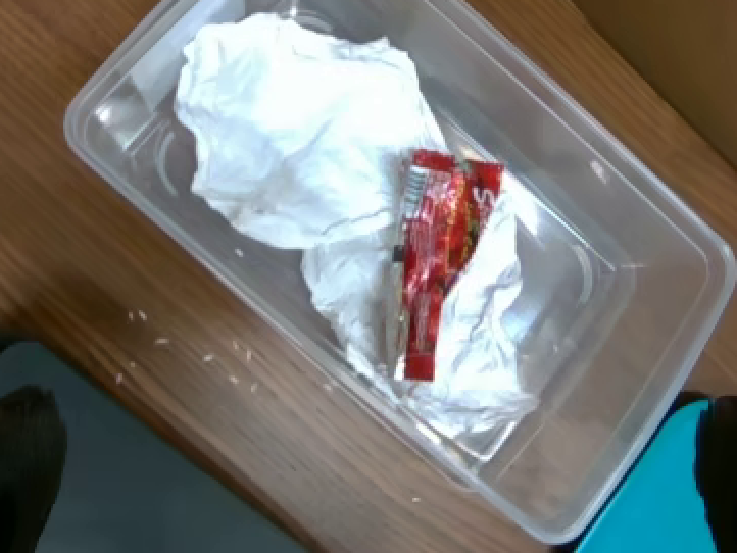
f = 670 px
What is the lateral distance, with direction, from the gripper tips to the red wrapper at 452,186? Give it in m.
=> right: 0.041
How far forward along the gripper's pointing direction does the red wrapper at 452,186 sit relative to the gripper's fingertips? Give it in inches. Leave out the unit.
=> 11.4
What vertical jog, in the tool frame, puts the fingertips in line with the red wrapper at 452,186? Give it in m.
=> down: 0.104
